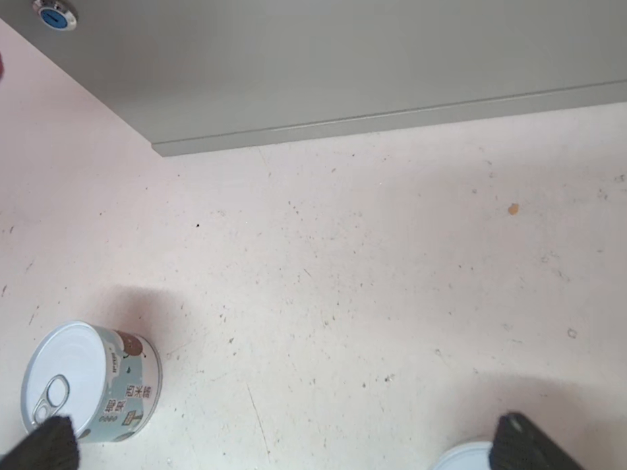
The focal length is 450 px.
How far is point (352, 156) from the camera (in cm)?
36.4
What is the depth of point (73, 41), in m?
0.307
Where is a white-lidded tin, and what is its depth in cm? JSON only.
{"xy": [91, 379], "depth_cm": 30.3}
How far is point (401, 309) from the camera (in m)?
0.303
